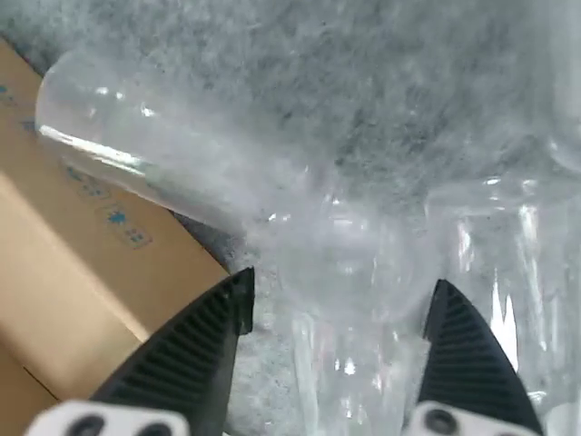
- depth from camera for the box wall at pixel <136, 231>
(Unit: cm) Format: JSON
- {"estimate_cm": 15.5}
- Check whether point <552, 61> lies at a greater depth than point <455, 268>. Format: JSON
- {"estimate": false}
- what depth is point <559, 413> at
(Unit: cm) Format: JSON
- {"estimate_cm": 15.6}
- Say the depth of point <484, 271>. (Unit: cm) Format: JSON
- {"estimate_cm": 15.1}
- Give me the range from the camera to point <412, 252>. (Unit: cm) Format: JSON
- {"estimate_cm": 15.7}
